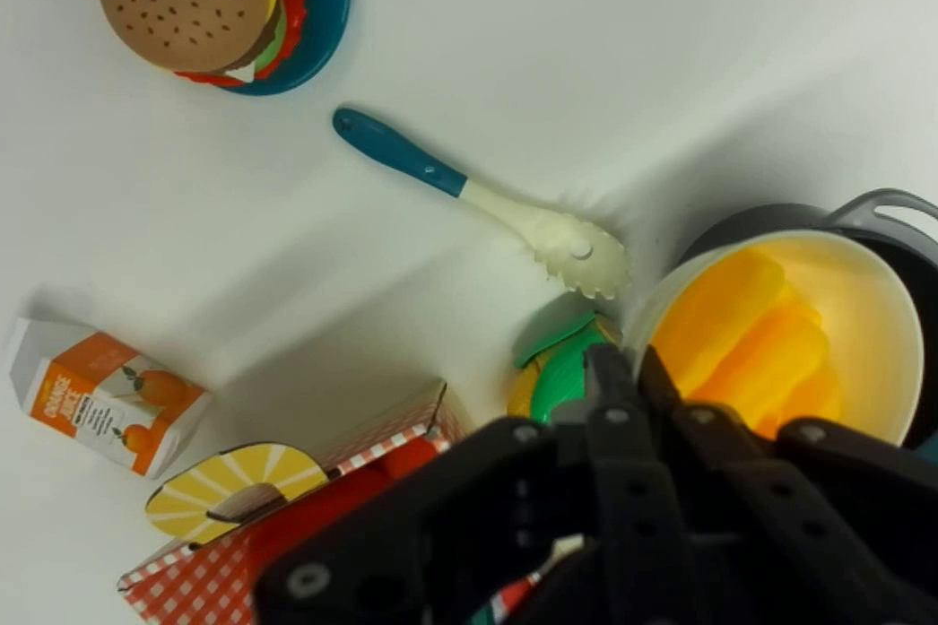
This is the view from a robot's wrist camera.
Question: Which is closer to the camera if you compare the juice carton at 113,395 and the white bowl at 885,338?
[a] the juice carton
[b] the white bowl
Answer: [b] the white bowl

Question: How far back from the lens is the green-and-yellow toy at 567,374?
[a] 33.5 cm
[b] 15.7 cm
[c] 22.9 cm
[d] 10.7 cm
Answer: [a] 33.5 cm

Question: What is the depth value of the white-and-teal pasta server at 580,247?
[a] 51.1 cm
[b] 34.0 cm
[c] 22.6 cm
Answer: [b] 34.0 cm

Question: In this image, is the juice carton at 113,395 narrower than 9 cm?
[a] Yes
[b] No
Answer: [a] Yes

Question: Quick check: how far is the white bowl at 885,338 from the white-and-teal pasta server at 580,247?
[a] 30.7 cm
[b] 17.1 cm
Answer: [b] 17.1 cm

